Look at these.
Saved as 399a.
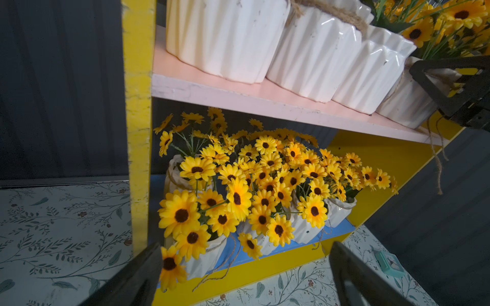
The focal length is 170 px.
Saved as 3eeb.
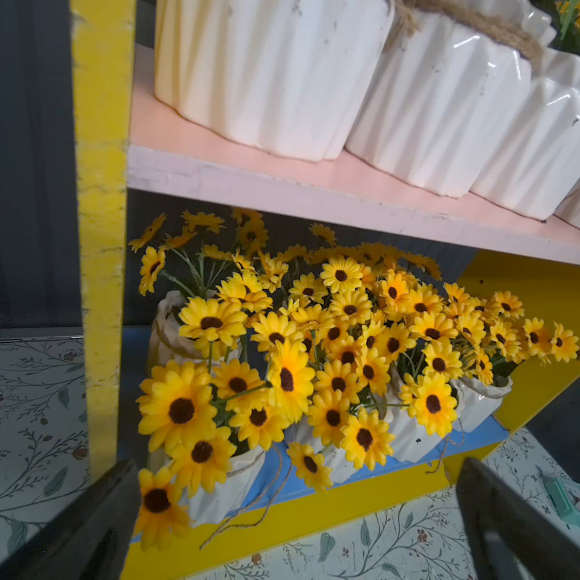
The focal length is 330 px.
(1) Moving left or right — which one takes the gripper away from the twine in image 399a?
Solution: left
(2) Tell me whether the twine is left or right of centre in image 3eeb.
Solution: right
